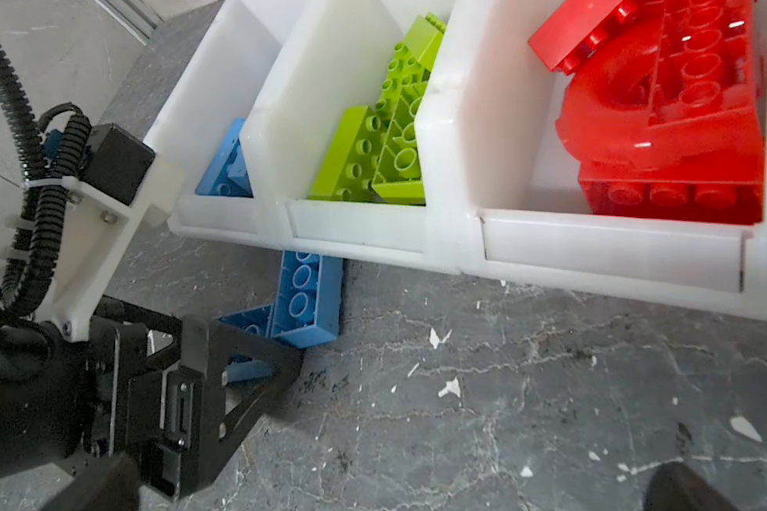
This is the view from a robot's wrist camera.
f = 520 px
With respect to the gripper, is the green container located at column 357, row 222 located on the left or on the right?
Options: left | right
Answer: left
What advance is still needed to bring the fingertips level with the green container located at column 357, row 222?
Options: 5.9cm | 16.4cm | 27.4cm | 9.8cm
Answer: 16.4cm
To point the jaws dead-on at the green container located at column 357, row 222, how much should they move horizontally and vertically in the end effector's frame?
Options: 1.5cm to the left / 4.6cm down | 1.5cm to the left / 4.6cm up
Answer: 1.5cm to the left / 4.6cm down
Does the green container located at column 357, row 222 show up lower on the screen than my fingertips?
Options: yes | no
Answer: no
